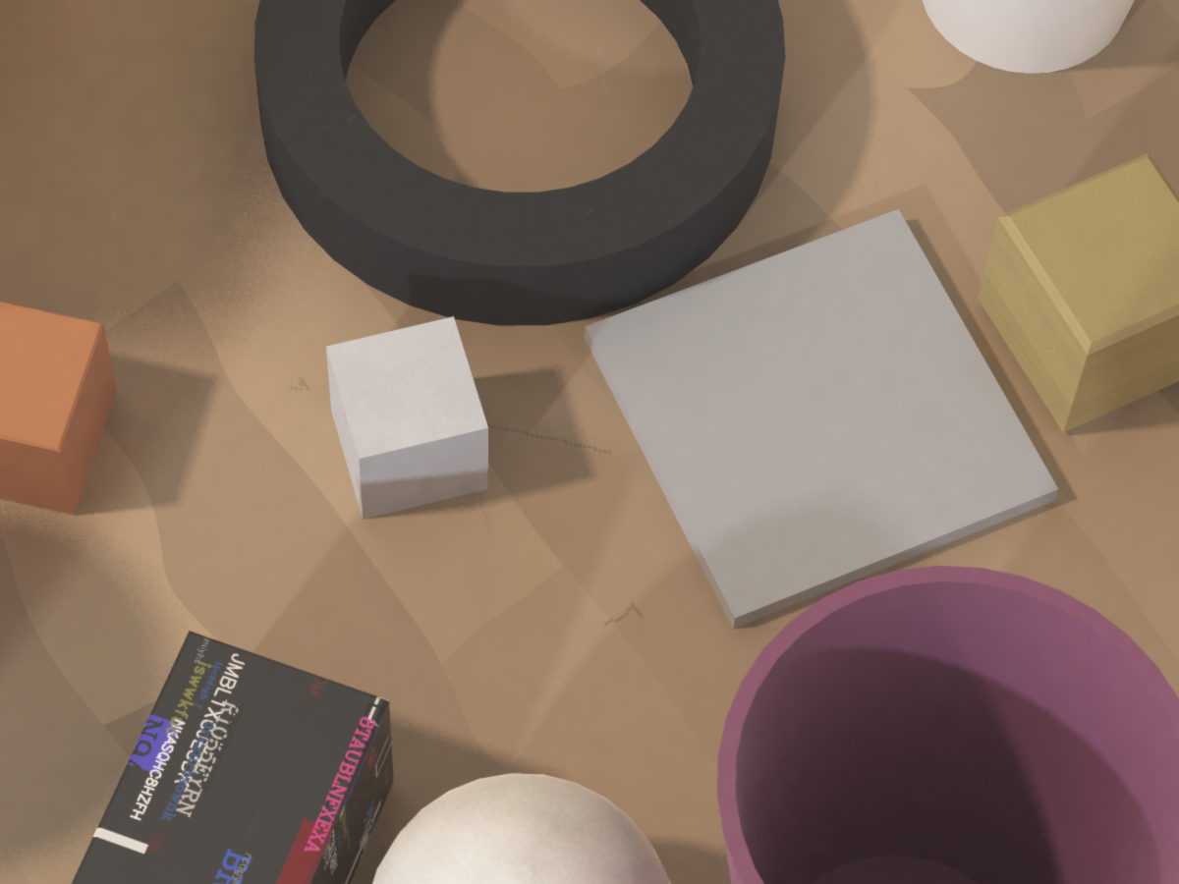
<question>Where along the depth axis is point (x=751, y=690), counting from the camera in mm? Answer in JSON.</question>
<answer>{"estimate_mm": 581}</answer>
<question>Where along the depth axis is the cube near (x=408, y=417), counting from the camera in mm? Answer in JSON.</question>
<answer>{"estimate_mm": 687}</answer>
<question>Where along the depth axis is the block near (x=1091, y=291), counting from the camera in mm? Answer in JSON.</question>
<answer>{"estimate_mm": 694}</answer>
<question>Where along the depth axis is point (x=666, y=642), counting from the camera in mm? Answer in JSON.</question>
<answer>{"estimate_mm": 694}</answer>
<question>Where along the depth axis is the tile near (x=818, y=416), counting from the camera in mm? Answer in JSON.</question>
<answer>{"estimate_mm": 713}</answer>
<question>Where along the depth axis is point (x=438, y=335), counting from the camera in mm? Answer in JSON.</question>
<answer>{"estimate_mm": 696}</answer>
